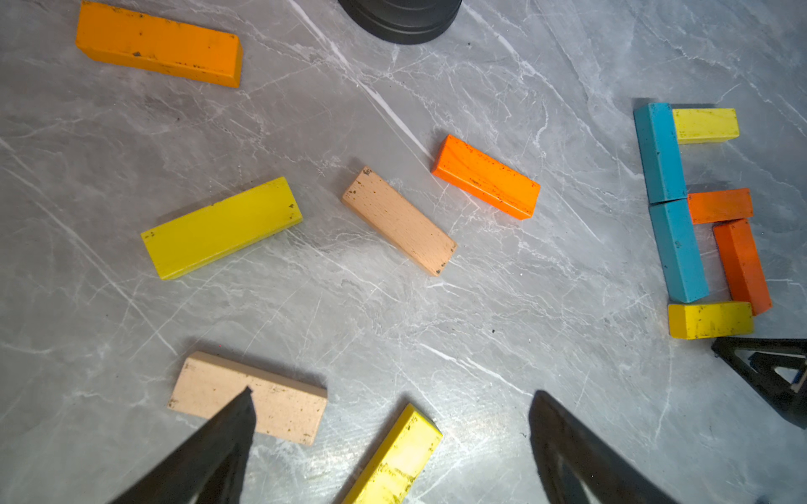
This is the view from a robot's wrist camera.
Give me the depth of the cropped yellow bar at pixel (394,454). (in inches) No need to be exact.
Close to 8 inches.
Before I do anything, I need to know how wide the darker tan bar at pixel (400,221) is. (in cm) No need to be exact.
Somewhere near 3 centimetres.
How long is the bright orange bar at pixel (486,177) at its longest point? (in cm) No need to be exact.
I'd guess 9 centimetres.
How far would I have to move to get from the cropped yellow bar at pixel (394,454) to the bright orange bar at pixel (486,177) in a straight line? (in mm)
My estimate is 201 millimetres.
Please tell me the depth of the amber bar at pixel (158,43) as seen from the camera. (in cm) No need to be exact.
The amber bar at pixel (158,43) sits about 18 centimetres away.
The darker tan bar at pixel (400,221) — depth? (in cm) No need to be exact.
About 21 centimetres from the camera.
